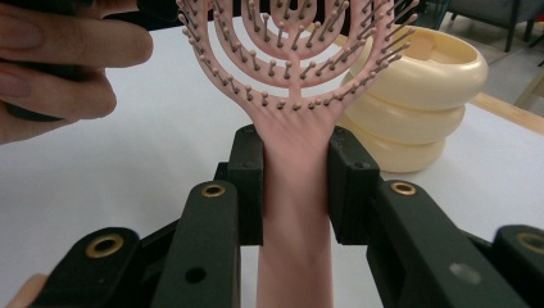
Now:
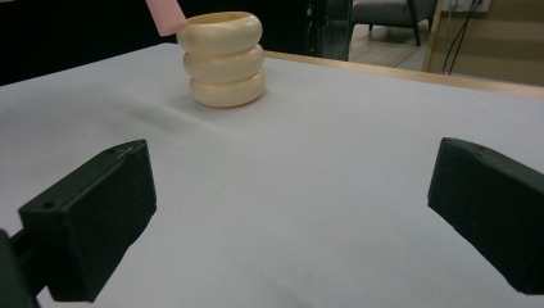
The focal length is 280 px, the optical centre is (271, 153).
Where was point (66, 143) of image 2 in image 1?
[165, 181]
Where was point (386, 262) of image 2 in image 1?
out of view
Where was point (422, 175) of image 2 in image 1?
out of view
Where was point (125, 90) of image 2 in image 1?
hidden
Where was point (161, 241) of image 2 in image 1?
out of view
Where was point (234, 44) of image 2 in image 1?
[449, 100]
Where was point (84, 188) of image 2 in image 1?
on the gripper
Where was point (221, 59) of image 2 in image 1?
[416, 116]
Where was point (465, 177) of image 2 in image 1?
on the gripper
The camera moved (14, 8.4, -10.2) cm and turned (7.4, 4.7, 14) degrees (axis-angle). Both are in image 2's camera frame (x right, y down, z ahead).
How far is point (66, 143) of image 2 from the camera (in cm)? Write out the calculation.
Same point in image 1: (165, 181)
Lens distortion: small
Corrected for the turn = (165, 181) rotated by (-7.4, -4.7, -14) degrees = (150, 249)
Disparity in y = 249 - 143 = 106 px
Pixels from centre = 249 - 153 = 96 px
Depth = (focal length · move down - pixels from centre · move ahead) / disparity = (280 · 8.4 - 96 · (-10.2)) / 106 = (2352 - (-979.2)) / 106 = 3331.2 / 106 = 31.4 cm
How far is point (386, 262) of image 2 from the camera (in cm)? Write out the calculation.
Same point in image 1: out of view, so can't triangulate
Depth ≈ 16.3 cm
